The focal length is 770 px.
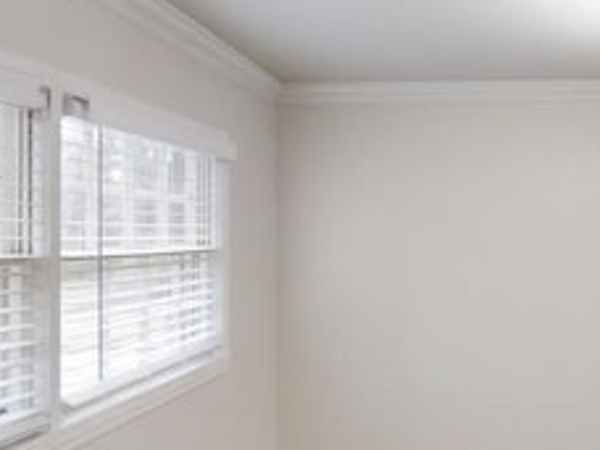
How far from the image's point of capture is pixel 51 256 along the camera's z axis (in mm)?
2303

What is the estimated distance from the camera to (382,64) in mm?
3692

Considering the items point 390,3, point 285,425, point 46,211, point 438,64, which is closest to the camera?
point 46,211

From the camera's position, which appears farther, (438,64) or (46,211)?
(438,64)

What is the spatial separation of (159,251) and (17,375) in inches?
36.0

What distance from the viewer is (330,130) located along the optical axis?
4278 mm

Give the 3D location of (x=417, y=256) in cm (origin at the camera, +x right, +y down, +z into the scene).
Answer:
(64, 17, 415)

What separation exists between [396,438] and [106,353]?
6.56ft

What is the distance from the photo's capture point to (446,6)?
8.82ft

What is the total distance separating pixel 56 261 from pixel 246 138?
1.68 metres

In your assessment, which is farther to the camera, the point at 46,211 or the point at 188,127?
the point at 188,127

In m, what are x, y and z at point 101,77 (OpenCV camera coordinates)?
(-0.57, -0.45, 2.56)

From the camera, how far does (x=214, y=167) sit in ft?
11.6

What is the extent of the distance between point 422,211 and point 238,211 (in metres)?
1.00

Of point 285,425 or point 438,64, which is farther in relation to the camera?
point 285,425

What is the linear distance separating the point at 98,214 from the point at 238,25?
0.97 metres

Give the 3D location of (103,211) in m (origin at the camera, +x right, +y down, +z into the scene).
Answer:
(-0.59, -0.04, 2.69)

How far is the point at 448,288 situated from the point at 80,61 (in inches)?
91.5

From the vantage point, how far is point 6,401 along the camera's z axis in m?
2.15

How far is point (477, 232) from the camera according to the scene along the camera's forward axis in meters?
4.07

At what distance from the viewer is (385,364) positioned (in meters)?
4.19

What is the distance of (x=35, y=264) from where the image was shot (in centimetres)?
226

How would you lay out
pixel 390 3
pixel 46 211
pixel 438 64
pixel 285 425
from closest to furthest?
pixel 46 211
pixel 390 3
pixel 438 64
pixel 285 425
